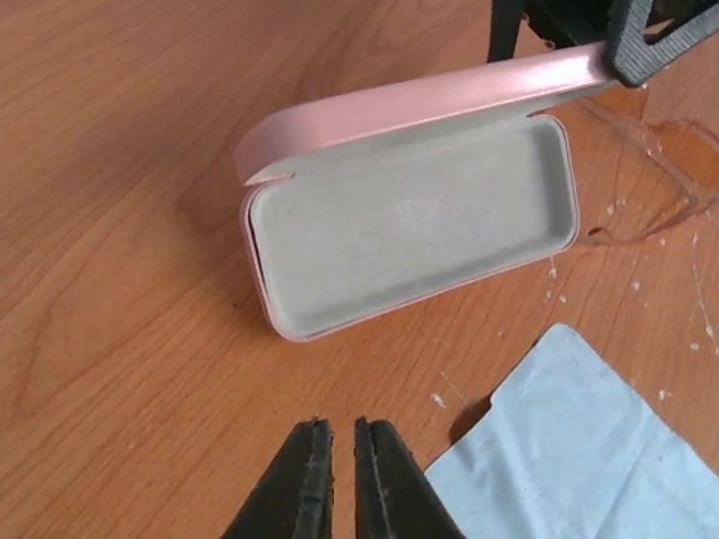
Is it the pale pink-grey case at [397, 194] or the light blue cloth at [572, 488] that's closer to the gripper fingers?

pale pink-grey case

